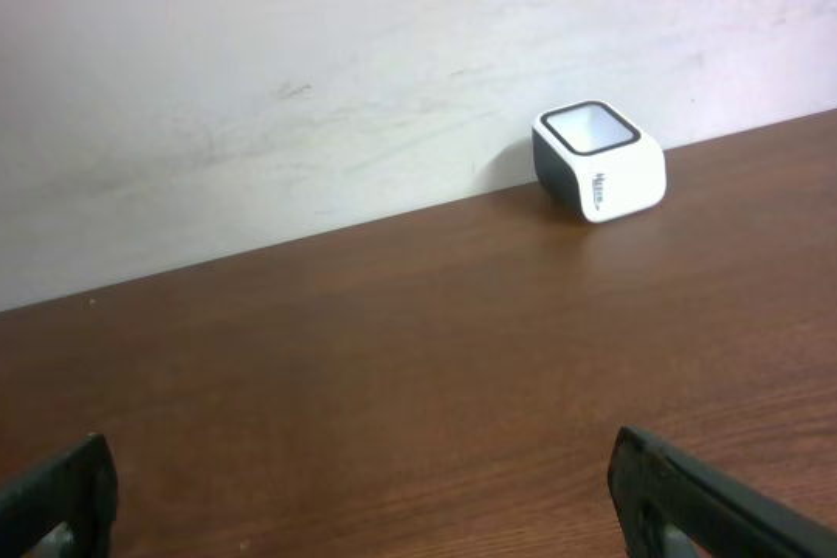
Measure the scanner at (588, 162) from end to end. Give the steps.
True span ≈ 12.6 cm
Endpoints: (536, 175), (659, 145)
Apparent span = √((659 - 536)² + (175 - 145)²) = 127 px
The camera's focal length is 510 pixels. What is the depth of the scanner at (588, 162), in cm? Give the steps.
Distance = focal length · true span / apparent span = 510 · 12.6 / 127 = 50.6 cm
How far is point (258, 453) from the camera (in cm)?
34.5
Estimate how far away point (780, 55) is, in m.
0.566
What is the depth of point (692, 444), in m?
0.274
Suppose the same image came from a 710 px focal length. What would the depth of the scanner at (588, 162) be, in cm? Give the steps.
Distance = focal length · true span / apparent span = 710 · 12.6 / 127 = 70.4 cm
